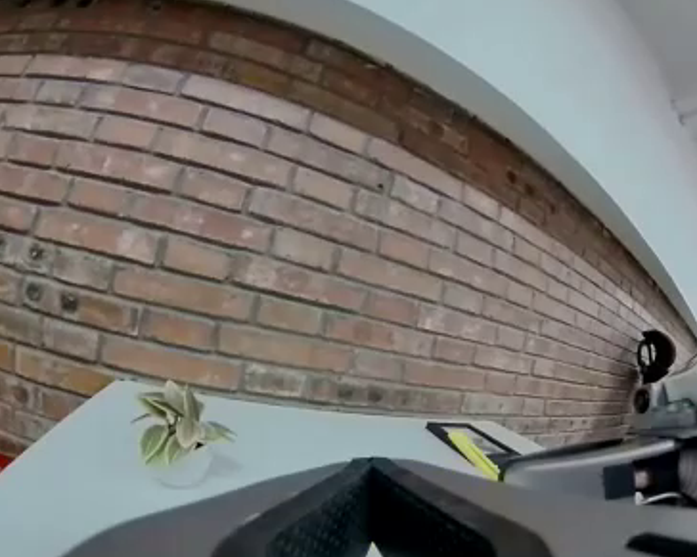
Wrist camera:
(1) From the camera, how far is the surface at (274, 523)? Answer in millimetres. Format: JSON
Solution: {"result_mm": 59}
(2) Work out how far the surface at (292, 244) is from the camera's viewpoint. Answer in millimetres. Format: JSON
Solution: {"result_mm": 491}
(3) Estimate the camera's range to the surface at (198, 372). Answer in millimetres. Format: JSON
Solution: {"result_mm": 429}
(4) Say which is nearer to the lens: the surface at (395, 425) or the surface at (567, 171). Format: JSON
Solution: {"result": "surface at (395, 425)"}
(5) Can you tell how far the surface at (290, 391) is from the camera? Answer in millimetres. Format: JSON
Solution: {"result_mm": 477}
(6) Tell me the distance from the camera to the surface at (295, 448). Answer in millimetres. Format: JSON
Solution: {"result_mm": 333}
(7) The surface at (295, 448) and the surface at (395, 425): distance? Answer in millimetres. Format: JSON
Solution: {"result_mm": 227}
